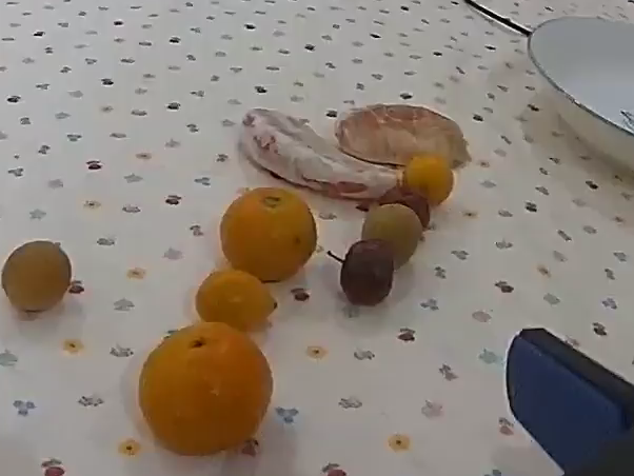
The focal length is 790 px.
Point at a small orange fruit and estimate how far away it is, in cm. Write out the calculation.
Position in the image: (270, 233)
Edge pixels: (235, 200), (302, 266)
Span in the image = √((302 − 235)² + (266 − 200)²) = 94 px
Physical span ≈ 3.7 cm
Distance from the camera = focal length × physical span / span in the image = 790 × 3.7 / 94 = 31.1 cm
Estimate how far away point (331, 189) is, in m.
0.367
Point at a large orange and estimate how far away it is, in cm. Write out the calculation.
Position in the image: (205, 384)
Edge pixels: (140, 410), (269, 367)
Span in the image = √((269 − 140)² + (410 − 367)²) = 136 px
Physical span ≈ 4.2 cm
Distance from the camera = focal length × physical span / span in the image = 790 × 4.2 / 136 = 24.4 cm
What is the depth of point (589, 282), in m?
0.334
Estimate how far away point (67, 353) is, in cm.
27.1
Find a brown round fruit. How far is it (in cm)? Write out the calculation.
Position in the image: (369, 265)
Edge pixels: (368, 239), (368, 304)
Span in the image = 304 − 239 = 65 px
Physical span ≈ 2.6 cm
Distance from the camera = focal length × physical span / span in the image = 790 × 2.6 / 65 = 31.6 cm
